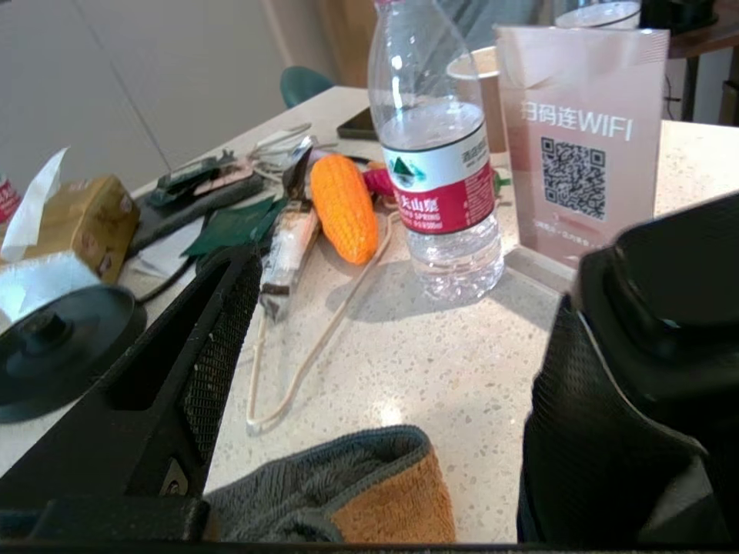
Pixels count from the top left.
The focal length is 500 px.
Q1. Could you work out the distance between the spot at (x=305, y=230) and the folded cloth seen at (x=352, y=500) (inches)?
A1. 10.4 inches.

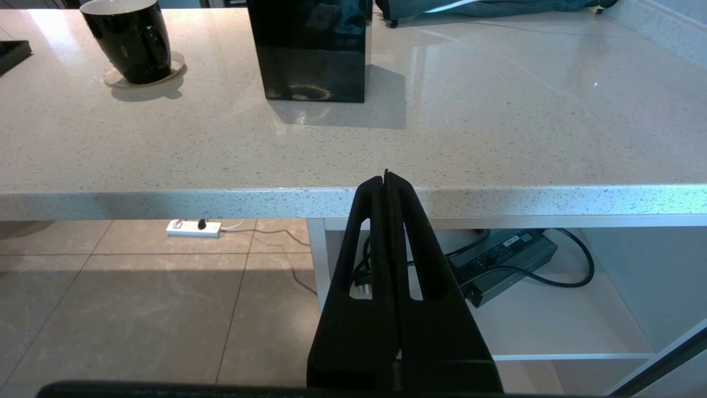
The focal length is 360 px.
Q2. Could you work out the distance between the cup seen at (x=133, y=38) and the spot at (x=344, y=156) (inches)?
A2. 13.2 inches.

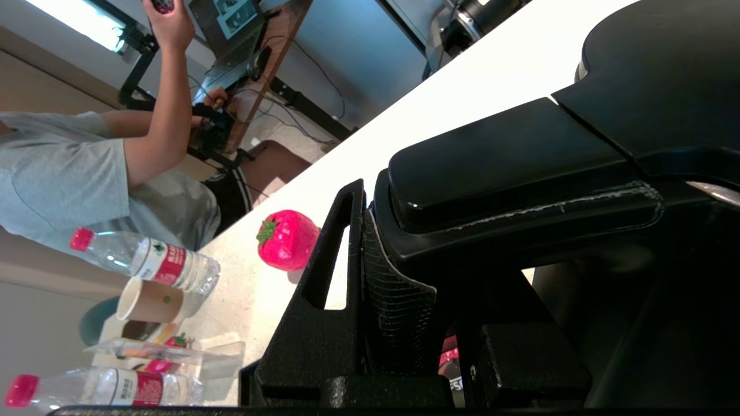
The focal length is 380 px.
Q3. Could you work out the distance between the toy strawberry seen at (x=287, y=240) and the spot at (x=271, y=23) (inches)?
A3. 37.7 inches.

